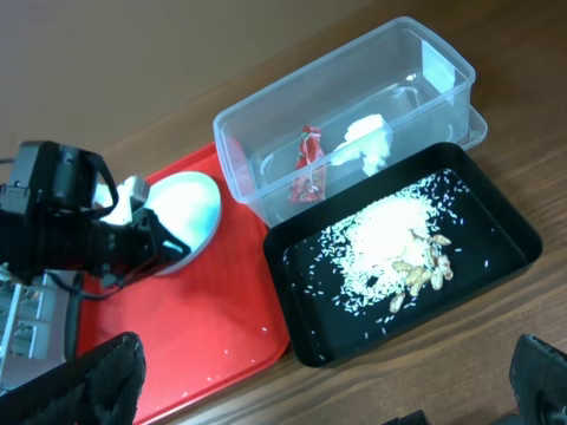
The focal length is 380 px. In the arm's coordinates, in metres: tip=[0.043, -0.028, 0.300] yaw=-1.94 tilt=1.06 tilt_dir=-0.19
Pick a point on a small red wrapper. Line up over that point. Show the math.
Small red wrapper: pixel (308, 187)
Going straight down, the gripper lands: below the picture
Gap right in the picture: about -0.103 m
Gap up in the picture: about 0.257 m
Picture right, in the arm's axes = (cos(yaw), sin(yaw)) = (cos(-1.94), sin(-1.94)) = (-0.361, -0.933)
Picture up, in the arm's axes = (-sin(yaw), cos(yaw)) = (0.933, -0.361)
Move = gap right * picture right + gap up * picture up = -0.103 * (-0.361, -0.933) + 0.257 * (0.933, -0.361) = (0.277, 0.003) m
Goal = tip + move = (0.043, -0.028) + (0.277, 0.003) = (0.320, -0.025) m
Length of the move = sqrt(0.277^2 + 0.003^2) = 0.277 m
Lined up before moving (within 0.02 m)? 0.277 >= 0.02, so no
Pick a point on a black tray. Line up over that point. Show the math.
Black tray: pixel (491, 235)
Going straight down, the gripper lands: below the picture
Gap right in the picture: about 0.092 m
Gap up in the picture: about 0.193 m
Picture right, in the arm's axes = (cos(yaw), sin(yaw)) = (cos(-1.94), sin(-1.94)) = (-0.361, -0.933)
Picture up, in the arm's axes = (-sin(yaw), cos(yaw)) = (0.933, -0.361)
Move = gap right * picture right + gap up * picture up = 0.092 * (-0.361, -0.933) + 0.193 * (0.933, -0.361) = (0.147, -0.156) m
Goal = tip + move = (0.043, -0.028) + (0.147, -0.156) = (0.190, -0.184) m
Length of the move = sqrt(0.147^2 + (-0.156)^2) = 0.214 m
Lined up before moving (within 0.02 m)? 0.214 >= 0.02, so no
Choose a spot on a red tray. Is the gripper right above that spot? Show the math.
Red tray: pixel (203, 314)
Going straight down, the gripper lands: below the picture
Gap right in the picture: about -0.267 m
Gap up in the picture: about 0.140 m
Picture right, in the arm's axes = (cos(yaw), sin(yaw)) = (cos(-1.94), sin(-1.94)) = (-0.361, -0.933)
Picture up, in the arm's axes = (-sin(yaw), cos(yaw)) = (0.933, -0.361)
Move = gap right * picture right + gap up * picture up = -0.267 * (-0.361, -0.933) + 0.140 * (0.933, -0.361) = (0.227, 0.199) m
Goal = tip + move = (0.043, -0.028) + (0.227, 0.199) = (0.270, 0.171) m
Length of the move = sqrt(0.227^2 + 0.199^2) = 0.302 m
Lined up (within 0.02 m)? 0.302 >= 0.02, so no
